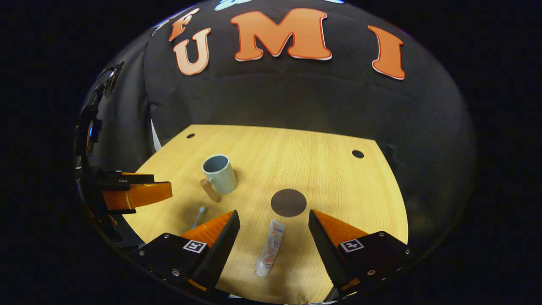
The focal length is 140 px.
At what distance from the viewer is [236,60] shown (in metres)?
0.366

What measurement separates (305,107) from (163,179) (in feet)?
1.869

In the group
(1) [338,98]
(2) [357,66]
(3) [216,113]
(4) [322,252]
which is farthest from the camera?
(3) [216,113]

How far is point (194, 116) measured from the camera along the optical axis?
60.6 cm

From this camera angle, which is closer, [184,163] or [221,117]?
[184,163]

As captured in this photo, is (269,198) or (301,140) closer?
(269,198)

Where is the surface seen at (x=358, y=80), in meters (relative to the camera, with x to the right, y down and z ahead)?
(0.280, -0.278, 0.308)

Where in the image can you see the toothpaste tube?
[271,248]

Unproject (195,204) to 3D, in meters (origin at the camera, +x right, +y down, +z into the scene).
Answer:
(-0.187, 0.134, 0.277)

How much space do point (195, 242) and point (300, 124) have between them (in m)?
0.517

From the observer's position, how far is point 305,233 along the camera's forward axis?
219mm

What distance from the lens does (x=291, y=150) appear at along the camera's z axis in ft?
1.417

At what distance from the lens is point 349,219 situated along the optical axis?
227 mm

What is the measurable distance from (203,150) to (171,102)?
1.249 feet

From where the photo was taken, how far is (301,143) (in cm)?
45.8

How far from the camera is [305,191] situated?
303 mm

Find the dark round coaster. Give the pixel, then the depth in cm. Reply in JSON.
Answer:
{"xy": [288, 203], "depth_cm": 28.0}

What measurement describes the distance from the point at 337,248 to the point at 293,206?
21.0 cm

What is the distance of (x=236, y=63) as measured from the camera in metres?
0.376
